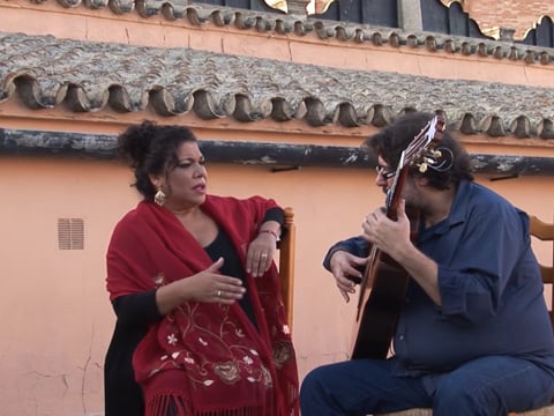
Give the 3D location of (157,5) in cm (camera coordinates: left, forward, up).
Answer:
(102, 1034, 172)

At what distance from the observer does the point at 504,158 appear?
8.35 meters

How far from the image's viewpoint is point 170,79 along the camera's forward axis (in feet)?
24.7

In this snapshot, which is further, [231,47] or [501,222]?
[231,47]

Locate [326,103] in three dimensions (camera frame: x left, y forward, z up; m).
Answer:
(-0.31, 7.59, 0.65)

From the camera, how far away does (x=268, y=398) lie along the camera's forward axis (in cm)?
414

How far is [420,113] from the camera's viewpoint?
4.04 metres

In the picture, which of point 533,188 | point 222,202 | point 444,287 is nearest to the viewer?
point 444,287

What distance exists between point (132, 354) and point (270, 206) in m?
0.79

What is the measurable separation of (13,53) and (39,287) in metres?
1.81

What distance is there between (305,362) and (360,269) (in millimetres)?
3400

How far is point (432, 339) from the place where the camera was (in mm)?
3868

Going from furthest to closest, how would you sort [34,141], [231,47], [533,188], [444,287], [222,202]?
[231,47]
[533,188]
[34,141]
[222,202]
[444,287]

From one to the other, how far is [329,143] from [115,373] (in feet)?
12.0

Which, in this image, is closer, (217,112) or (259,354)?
(259,354)

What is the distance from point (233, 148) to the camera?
272 inches

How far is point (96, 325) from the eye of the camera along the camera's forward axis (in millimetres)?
6542

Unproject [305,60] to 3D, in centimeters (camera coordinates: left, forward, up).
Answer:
(-26, 1130, 137)

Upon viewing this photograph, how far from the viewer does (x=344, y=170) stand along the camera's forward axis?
7716mm

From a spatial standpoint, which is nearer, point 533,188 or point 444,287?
point 444,287

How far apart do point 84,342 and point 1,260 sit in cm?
67

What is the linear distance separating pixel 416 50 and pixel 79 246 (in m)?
6.56

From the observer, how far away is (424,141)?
3.69 metres
